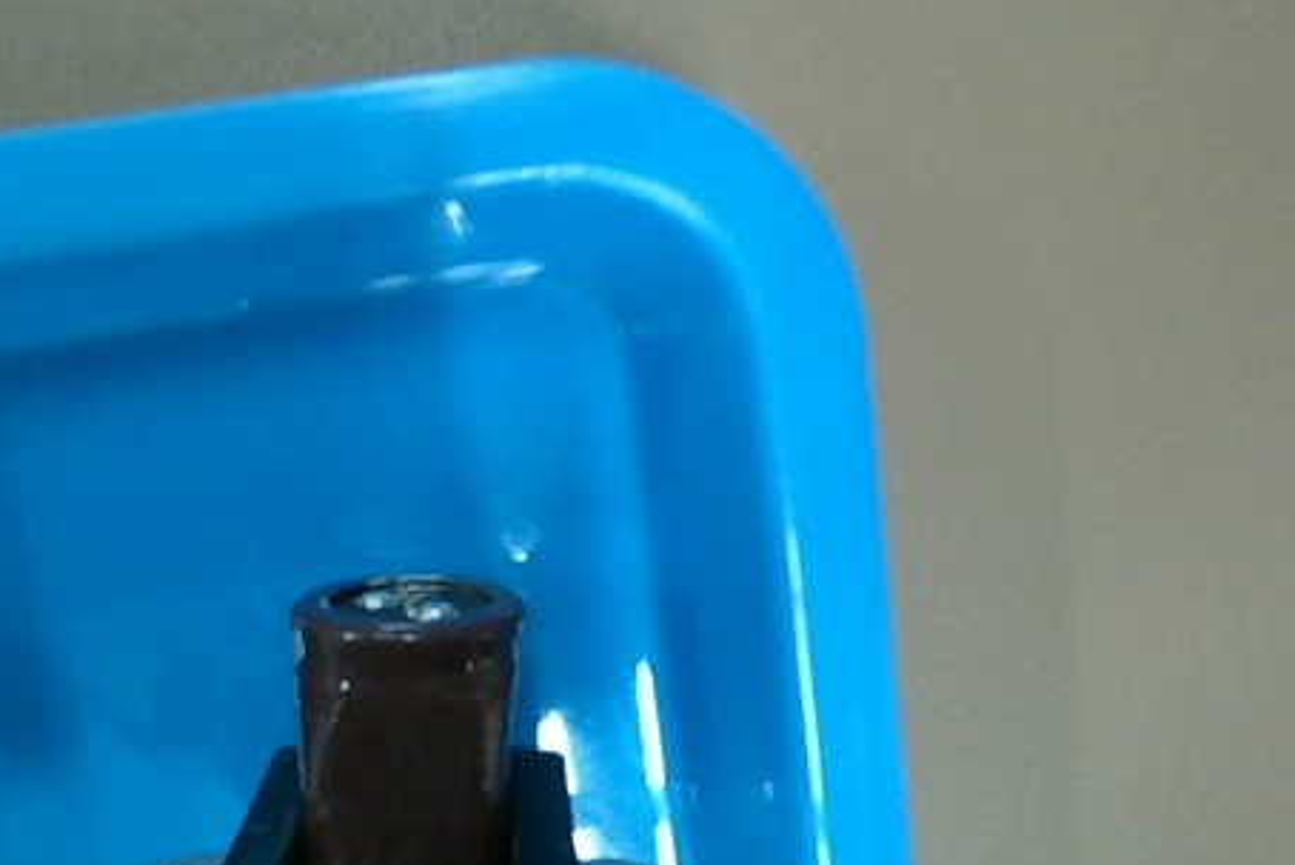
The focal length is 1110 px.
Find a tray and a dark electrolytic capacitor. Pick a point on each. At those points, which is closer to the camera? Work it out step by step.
Tray: at (29, 409), depth ≈ 15.2 cm
Dark electrolytic capacitor: at (403, 655), depth ≈ 12.4 cm
Depths: 12.4 < 15.2
Answer: dark electrolytic capacitor
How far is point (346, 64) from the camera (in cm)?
15.1
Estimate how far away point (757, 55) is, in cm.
15.6
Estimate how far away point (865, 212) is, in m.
0.161
